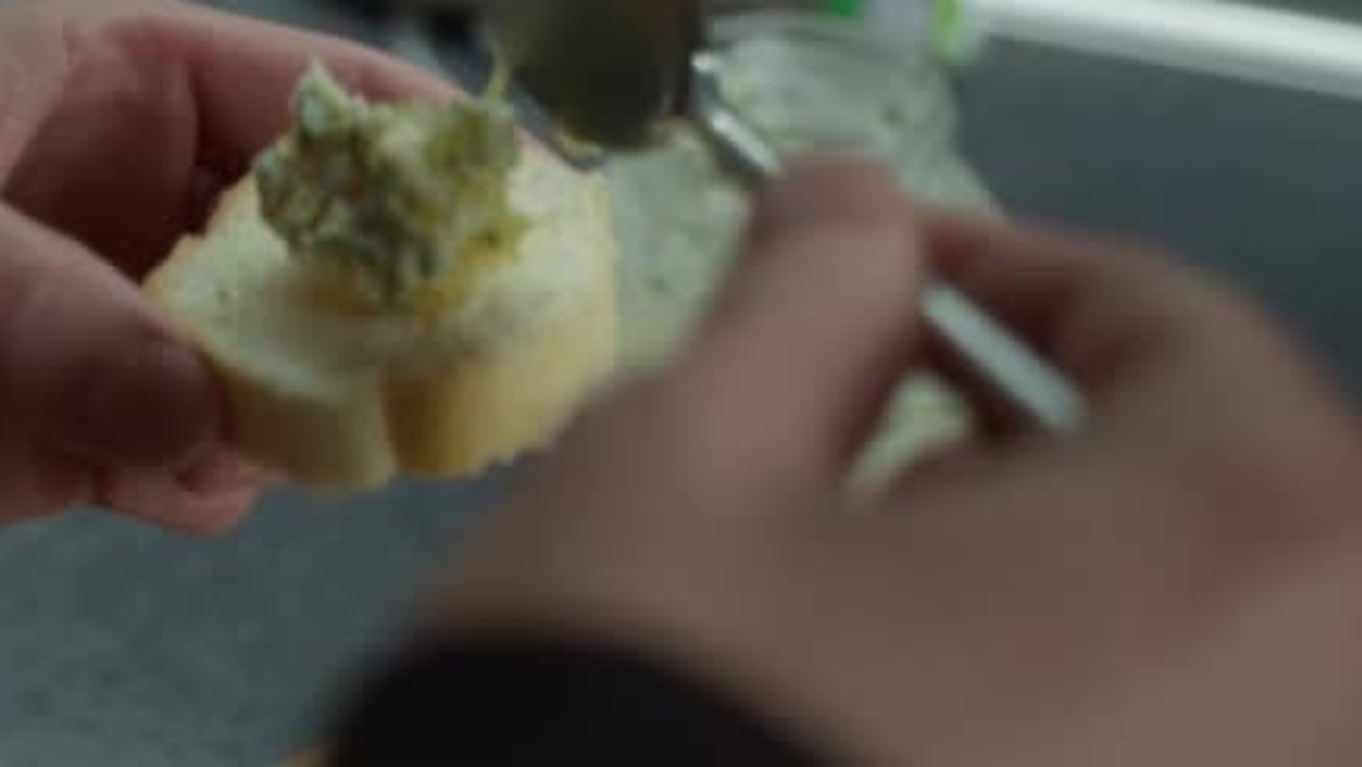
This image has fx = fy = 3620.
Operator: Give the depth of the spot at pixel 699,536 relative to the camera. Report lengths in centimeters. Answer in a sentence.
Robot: The camera is separated from the spot at pixel 699,536 by 46.5 cm.
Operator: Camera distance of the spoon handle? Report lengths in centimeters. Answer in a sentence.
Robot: From the look of it, the spoon handle is 52.0 cm from the camera.
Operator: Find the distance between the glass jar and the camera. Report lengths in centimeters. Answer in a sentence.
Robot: From the lens, the glass jar is about 87.6 cm away.
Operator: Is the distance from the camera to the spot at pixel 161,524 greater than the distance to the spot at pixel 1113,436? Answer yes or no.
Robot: yes
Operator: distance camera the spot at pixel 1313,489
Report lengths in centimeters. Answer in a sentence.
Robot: The camera sees the spot at pixel 1313,489 at a depth of 47.4 cm.
